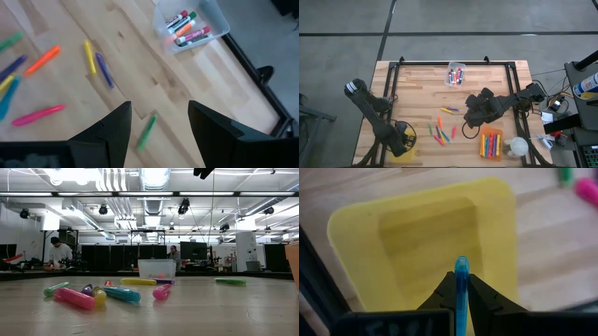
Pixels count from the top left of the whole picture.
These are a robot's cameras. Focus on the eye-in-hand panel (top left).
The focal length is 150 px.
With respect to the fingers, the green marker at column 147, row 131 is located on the left.
